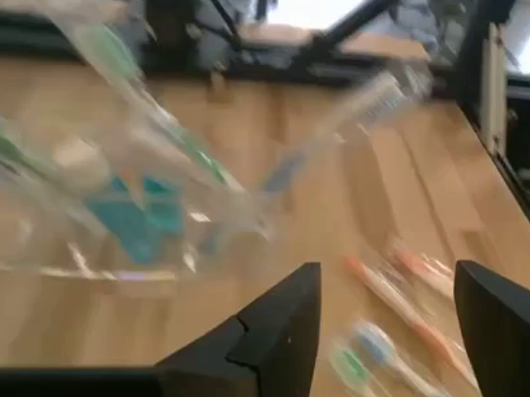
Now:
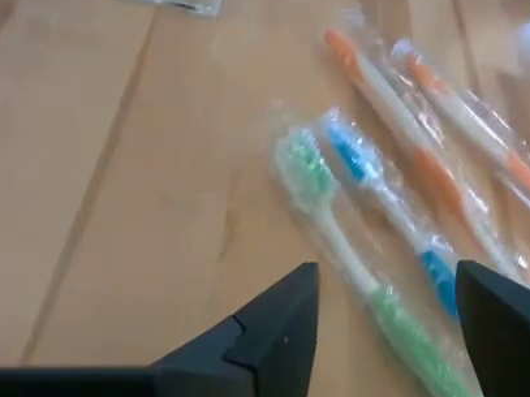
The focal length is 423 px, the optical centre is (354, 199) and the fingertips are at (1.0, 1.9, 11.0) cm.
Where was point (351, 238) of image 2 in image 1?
out of view
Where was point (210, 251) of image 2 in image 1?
out of view
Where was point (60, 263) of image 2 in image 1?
out of view
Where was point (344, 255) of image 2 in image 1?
out of view
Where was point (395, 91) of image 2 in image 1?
[392, 286]
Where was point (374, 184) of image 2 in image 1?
[391, 361]
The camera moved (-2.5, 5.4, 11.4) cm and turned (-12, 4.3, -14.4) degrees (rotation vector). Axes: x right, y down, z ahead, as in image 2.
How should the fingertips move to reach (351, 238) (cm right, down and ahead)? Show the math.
Same point in image 1: out of view, so can't triangulate
Estimated depth ≈ 16.4 cm
Right of the camera = (x − centre x) × depth ÷ focal length = (351 − 354) × 16.4 ÷ 423 = -0.1 cm
Down from the camera = (y − centre y) × depth ÷ focal length = (238 − 199) × 16.4 ÷ 423 = 1.5 cm
From the fingertips = (right, down, depth) − fingertips = (-0.1, 1.5, 16.4) − (1.0, 1.9, 11.0) = (-1.1, -0.4, 5.4) cm
If I closed now, would that point be between the fingertips? no
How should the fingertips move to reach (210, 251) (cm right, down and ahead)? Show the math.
Same point in image 1: out of view, so can't triangulate
Estimated depth ≈ 13.9 cm
Right of the camera = (x − centre x) × depth ÷ focal length = (210 − 354) × 13.9 ÷ 423 = -4.7 cm
Down from the camera = (y − centre y) × depth ÷ focal length = (251 − 199) × 13.9 ÷ 423 = 1.7 cm
From the fingertips = (right, down, depth) − fingertips = (-4.7, 1.7, 13.9) − (1.0, 1.9, 11.0) = (-5.7, -0.2, 2.9) cm
If I closed now, would that point be between the fingertips? no
